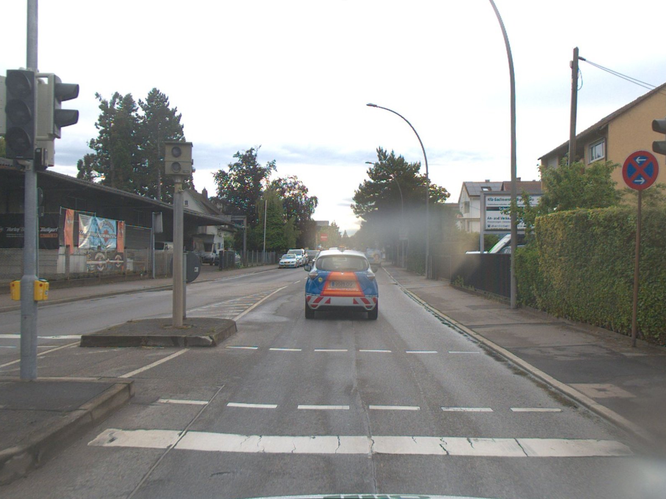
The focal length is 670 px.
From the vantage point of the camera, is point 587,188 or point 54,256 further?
point 54,256

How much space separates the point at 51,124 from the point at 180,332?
192 inches

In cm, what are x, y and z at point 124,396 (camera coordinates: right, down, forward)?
(-195, 131, 634)

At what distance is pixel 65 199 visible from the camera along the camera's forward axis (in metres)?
36.5

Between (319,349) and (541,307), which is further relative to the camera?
(541,307)

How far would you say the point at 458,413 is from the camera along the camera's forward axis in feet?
21.3

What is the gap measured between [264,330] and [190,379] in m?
5.34

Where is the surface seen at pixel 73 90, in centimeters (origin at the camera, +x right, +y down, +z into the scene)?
(-268, -157, 697)

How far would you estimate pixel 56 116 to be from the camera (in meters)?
6.89

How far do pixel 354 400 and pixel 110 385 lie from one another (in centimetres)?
248

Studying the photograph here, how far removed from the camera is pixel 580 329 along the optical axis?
12994 mm

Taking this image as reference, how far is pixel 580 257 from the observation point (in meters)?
13.1

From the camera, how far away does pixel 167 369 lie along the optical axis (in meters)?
8.68

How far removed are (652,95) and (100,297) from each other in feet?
120

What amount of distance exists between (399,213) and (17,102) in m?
69.9

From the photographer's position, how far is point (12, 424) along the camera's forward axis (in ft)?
17.2

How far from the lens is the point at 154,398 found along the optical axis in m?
6.86

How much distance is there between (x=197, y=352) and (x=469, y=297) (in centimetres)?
1435

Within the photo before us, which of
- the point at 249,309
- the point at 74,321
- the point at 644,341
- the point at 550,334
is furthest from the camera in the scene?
the point at 249,309

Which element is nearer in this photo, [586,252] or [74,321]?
[586,252]

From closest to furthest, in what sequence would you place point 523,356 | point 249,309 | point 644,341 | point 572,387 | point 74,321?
point 572,387 → point 523,356 → point 644,341 → point 74,321 → point 249,309

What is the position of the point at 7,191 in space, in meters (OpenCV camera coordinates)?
(-14.70, -2.49, 30.50)

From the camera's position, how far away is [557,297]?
571 inches
